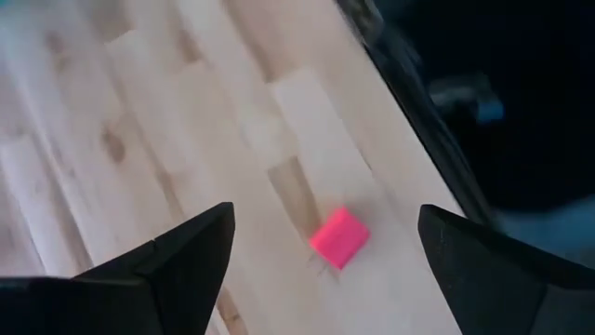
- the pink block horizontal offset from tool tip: right 2 centimetres
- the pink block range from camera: 24 centimetres
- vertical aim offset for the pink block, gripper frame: down 7 centimetres
